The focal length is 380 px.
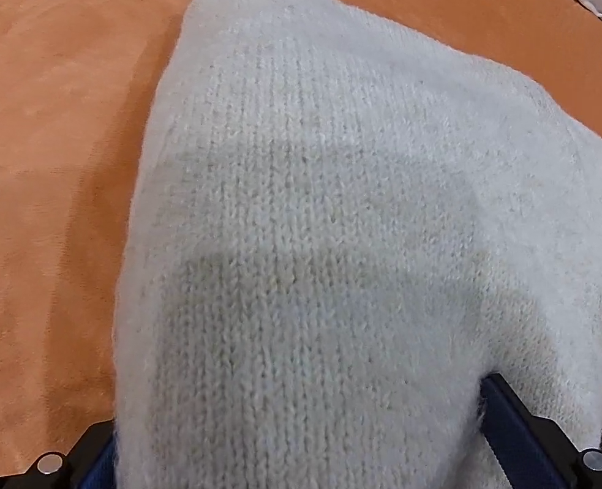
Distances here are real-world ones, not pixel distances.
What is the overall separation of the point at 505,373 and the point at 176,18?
233mm

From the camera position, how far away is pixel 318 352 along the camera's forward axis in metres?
0.077

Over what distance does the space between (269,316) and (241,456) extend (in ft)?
0.096

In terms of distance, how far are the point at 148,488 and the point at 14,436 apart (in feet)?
0.263

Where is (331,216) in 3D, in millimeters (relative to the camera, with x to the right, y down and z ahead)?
(7, -7, 89)

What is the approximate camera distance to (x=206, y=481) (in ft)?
0.201

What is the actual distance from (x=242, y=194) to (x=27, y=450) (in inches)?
4.68

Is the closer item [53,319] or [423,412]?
[423,412]

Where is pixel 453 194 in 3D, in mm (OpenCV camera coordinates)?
(46, -16, 108)

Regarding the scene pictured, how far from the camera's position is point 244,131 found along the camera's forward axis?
91mm

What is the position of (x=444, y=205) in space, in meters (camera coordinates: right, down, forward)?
(0.042, -0.012, 0.105)

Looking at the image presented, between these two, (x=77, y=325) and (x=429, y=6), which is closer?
(x=77, y=325)

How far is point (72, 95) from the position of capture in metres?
0.145

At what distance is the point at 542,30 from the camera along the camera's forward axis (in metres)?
0.356

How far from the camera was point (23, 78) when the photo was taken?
0.140 metres

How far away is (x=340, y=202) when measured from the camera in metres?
0.091

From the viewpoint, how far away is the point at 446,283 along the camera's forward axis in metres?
0.097

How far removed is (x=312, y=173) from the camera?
0.091 meters

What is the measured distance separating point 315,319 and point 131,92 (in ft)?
0.467

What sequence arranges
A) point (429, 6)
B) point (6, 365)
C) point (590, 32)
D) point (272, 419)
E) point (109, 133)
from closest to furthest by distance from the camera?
point (272, 419) < point (6, 365) < point (109, 133) < point (429, 6) < point (590, 32)

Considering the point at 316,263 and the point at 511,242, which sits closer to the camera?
the point at 316,263

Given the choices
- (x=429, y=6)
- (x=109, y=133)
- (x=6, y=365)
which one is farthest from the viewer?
(x=429, y=6)

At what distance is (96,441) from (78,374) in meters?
0.046
